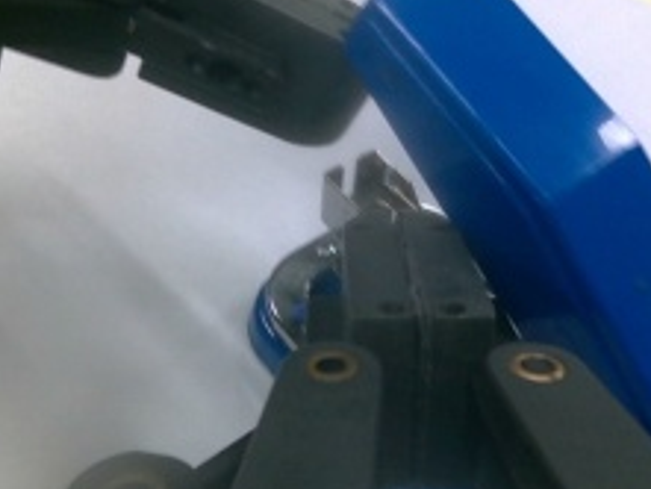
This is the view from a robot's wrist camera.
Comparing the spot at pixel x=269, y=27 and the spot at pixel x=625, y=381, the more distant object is the spot at pixel x=269, y=27.
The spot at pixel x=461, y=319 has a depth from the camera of 72 mm.
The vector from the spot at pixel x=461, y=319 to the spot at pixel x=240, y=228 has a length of 114 mm.
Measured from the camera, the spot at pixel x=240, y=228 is 178 mm away.
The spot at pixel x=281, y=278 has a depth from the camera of 145 mm.
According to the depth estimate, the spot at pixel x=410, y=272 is 81 mm from the camera.
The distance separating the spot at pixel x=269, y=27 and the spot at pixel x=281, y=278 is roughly 61 mm.
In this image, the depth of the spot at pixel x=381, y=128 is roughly 207 mm.
